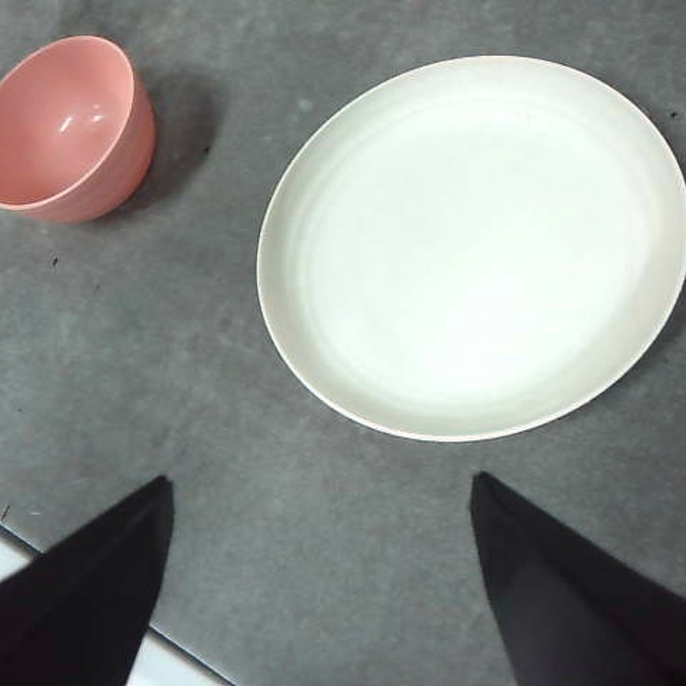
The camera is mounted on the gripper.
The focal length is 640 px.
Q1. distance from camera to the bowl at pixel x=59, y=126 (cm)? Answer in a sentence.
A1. Looking through the camera, the bowl at pixel x=59, y=126 is about 42.5 centimetres away.

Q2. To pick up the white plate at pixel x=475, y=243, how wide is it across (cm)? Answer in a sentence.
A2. The physical width of the white plate at pixel x=475, y=243 comes out to 20.0 centimetres.

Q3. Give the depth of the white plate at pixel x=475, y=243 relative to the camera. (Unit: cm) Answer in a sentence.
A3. The white plate at pixel x=475, y=243 has a depth from the camera of 32.3 centimetres.

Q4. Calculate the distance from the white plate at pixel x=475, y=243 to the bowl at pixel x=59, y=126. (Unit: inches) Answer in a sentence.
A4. The vector from the white plate at pixel x=475, y=243 to the bowl at pixel x=59, y=126 has a length of 11.2 inches.

